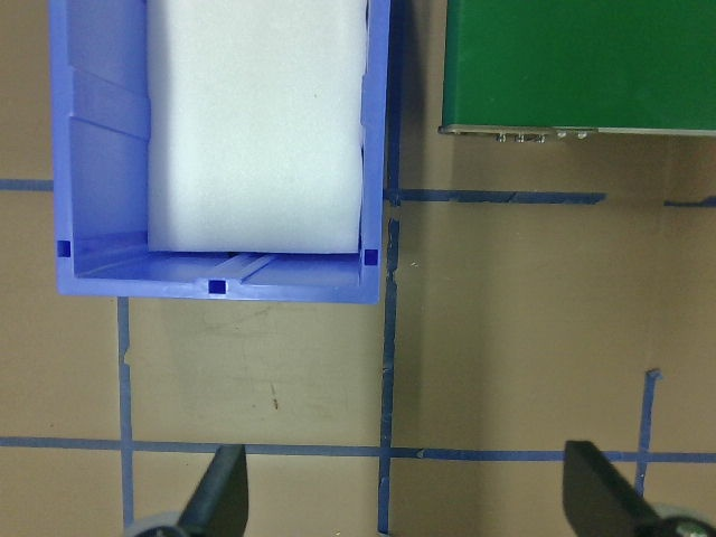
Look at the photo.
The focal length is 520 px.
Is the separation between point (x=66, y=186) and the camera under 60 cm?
yes
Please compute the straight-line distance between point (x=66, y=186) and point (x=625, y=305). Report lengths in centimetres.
Estimated: 44.4 cm.
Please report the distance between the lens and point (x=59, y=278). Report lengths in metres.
Depth: 0.319 m.
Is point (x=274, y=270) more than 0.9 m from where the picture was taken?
no
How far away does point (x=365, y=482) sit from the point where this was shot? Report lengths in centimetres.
Estimated at 48.0 cm.
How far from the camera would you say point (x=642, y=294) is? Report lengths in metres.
Approximately 0.454 m.
